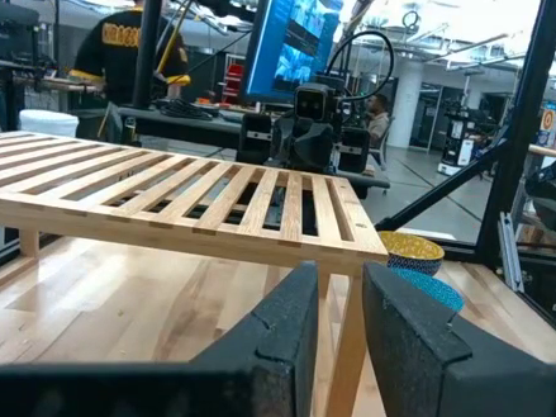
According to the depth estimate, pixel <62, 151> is 40.8 cm from the camera.
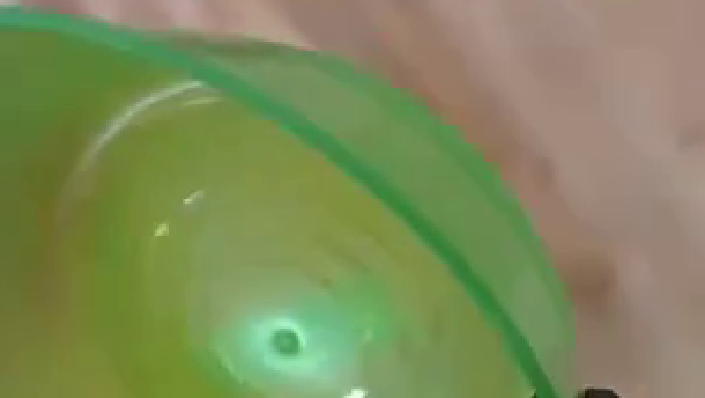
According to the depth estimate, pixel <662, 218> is 31.3 cm from the camera.
